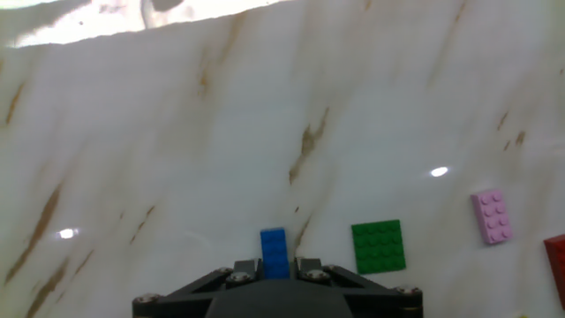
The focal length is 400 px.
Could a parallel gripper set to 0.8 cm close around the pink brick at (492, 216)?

No

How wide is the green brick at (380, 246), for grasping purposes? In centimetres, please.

3.1 cm

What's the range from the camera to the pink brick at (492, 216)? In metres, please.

0.260 m

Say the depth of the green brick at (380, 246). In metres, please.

0.263 m

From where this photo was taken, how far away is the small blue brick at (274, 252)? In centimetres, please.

25.3 cm

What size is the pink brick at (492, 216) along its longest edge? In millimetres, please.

35 mm

